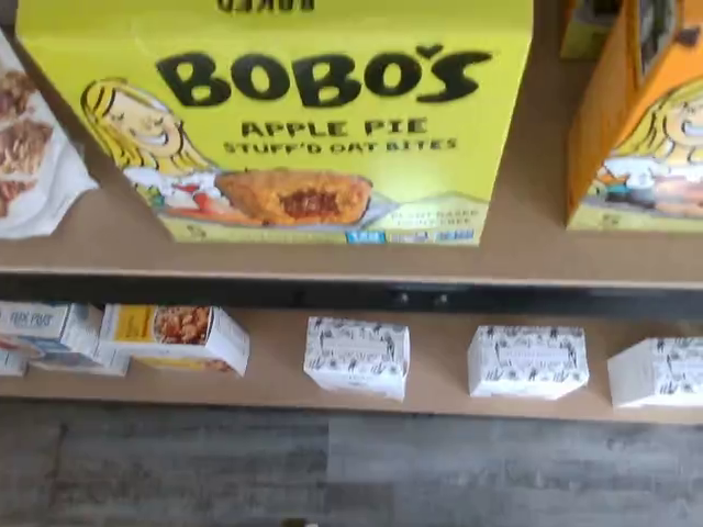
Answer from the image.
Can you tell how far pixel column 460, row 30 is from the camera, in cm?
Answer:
~19.0 cm
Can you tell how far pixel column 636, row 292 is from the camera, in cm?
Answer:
~32.8 cm
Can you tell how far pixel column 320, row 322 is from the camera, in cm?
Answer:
~80.3 cm
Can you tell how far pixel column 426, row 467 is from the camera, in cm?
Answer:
~98.4 cm
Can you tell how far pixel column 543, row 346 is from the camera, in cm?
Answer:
~77.2 cm
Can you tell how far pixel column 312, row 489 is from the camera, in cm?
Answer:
~98.8 cm
